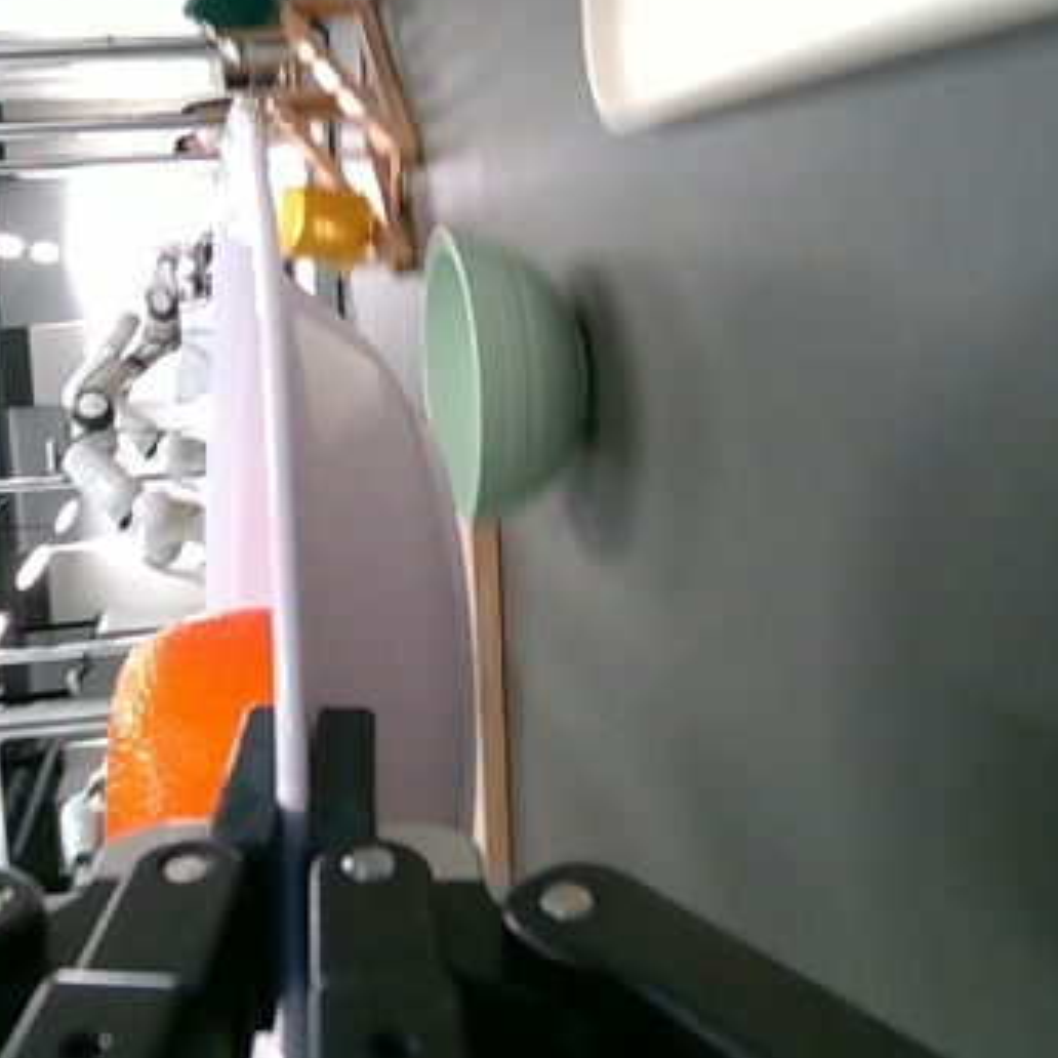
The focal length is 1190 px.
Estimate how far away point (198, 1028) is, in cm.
9.7
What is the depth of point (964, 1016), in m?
0.268
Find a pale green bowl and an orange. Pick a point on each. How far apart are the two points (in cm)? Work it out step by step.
Pale green bowl: at (499, 336), depth ≈ 49.1 cm
Orange: at (192, 678), depth ≈ 21.3 cm
Offset in the image plane ≈ 11.1 cm
Depth offset = 49.1 - 21.3 = 27.8 cm
Distance = √(offset in the image plane² + depth offset²) = √(11.1² + 27.8²) = 29.9 cm
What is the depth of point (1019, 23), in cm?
22.6
